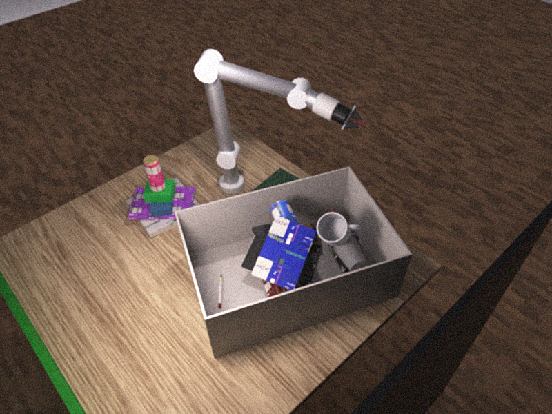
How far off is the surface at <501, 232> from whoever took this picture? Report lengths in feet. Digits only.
8.4
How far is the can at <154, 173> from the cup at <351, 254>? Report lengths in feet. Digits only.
2.4
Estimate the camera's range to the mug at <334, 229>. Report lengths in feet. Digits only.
4.6
